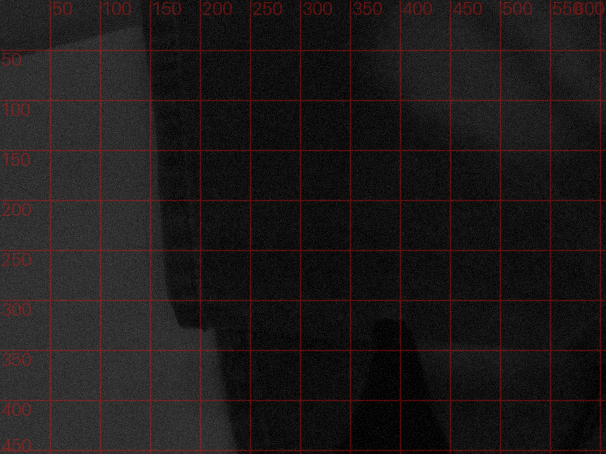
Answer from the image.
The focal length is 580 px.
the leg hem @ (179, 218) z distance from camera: 309 mm.
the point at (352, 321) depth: 304 mm.
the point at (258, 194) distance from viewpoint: 312 mm.
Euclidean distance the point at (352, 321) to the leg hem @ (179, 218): 107 mm.
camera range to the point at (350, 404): 299 mm.
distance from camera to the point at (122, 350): 303 mm.
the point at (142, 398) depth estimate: 300 mm.
